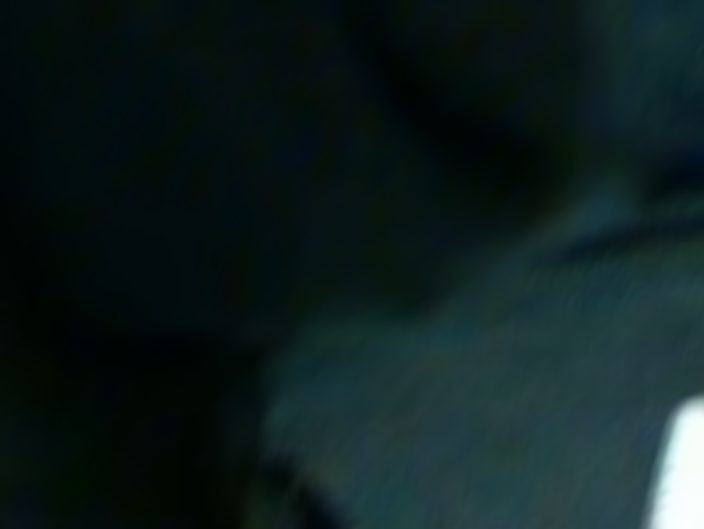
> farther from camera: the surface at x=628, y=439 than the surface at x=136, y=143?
yes
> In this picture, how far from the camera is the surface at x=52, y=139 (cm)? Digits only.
8.8
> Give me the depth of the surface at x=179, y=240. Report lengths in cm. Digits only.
9.4
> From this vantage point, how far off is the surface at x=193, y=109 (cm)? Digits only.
8.8
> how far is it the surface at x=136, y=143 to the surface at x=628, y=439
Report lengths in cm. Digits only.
6.0
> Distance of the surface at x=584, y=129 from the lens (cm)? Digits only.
9.7
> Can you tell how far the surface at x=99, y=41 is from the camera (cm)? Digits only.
8.5
